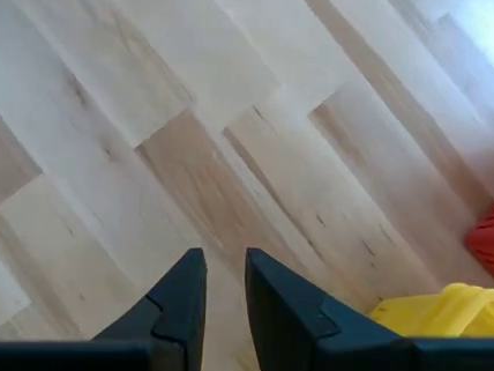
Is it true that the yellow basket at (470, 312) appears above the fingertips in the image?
no
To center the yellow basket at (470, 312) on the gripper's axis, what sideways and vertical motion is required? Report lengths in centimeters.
right 9.1 / down 3.0
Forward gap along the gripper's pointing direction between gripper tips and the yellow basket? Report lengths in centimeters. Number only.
1.7
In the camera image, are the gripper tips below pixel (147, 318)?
no
